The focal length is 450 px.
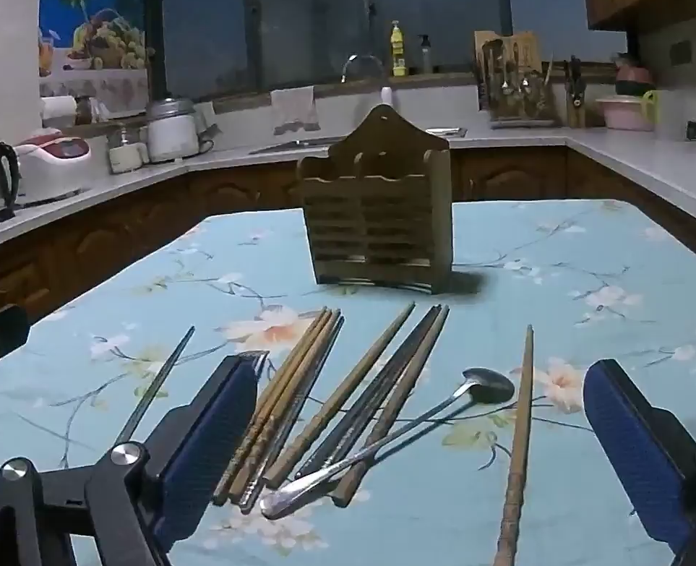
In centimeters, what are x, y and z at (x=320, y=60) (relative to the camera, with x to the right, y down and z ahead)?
(-16.8, -110.8, 204.6)

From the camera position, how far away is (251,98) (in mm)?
2064

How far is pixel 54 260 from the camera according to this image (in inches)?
42.44

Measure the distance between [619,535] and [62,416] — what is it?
14.60 inches

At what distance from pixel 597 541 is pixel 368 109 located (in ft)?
6.52

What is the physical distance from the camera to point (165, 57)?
2.26 meters

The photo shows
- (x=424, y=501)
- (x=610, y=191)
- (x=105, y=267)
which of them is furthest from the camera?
(x=105, y=267)

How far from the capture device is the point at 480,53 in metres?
1.56

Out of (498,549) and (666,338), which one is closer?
(498,549)

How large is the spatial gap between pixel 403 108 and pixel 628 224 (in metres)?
1.51

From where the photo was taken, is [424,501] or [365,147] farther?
[365,147]

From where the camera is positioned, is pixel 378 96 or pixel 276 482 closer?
pixel 276 482

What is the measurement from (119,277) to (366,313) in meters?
0.39

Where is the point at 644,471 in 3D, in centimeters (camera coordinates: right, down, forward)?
(5.7, 4.0, 6.9)

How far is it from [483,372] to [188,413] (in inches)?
9.30

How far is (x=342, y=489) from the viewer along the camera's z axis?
8.58 inches

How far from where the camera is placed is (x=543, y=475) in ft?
0.66

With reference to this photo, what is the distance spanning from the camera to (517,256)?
49.0 cm

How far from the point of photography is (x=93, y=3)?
1.70 m

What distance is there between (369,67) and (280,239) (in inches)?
59.85

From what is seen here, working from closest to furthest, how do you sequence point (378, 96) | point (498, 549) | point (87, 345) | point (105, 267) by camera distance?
point (498, 549), point (87, 345), point (105, 267), point (378, 96)

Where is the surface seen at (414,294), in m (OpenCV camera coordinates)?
(0.065, 0.012, 0.436)

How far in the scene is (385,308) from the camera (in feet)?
1.36
